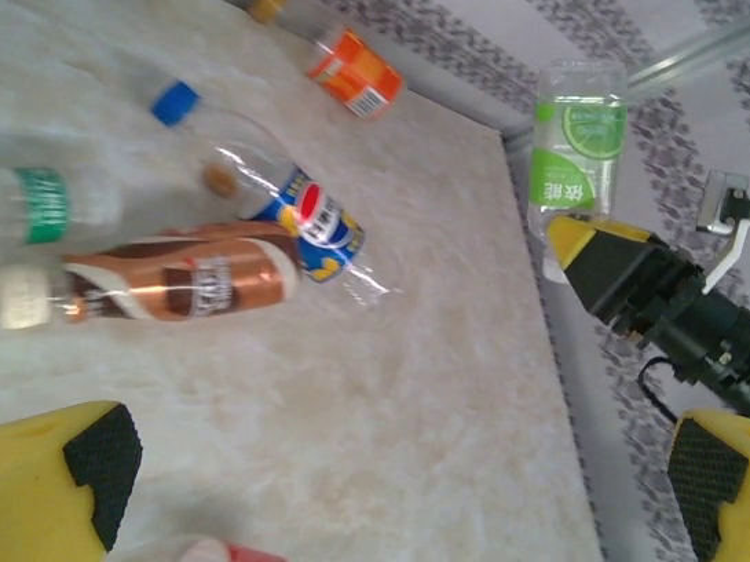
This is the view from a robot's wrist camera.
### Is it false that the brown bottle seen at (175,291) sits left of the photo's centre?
no

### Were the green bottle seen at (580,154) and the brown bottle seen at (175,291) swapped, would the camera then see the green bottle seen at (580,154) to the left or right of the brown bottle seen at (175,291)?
left

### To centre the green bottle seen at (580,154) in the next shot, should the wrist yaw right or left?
right

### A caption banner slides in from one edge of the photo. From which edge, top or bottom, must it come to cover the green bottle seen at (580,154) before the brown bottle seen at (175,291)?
top

